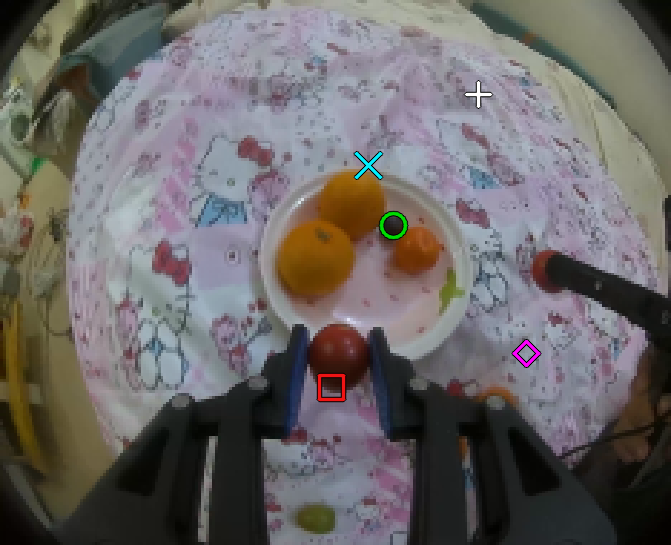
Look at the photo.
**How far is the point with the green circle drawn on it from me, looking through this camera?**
roughly 25.1 centimeters

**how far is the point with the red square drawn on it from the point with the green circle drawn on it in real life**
roughly 18.2 centimeters

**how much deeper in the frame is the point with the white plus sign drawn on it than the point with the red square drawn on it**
roughly 26.1 centimeters

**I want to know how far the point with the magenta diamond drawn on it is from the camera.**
roughly 21.4 centimeters

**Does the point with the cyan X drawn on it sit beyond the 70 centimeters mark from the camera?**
no

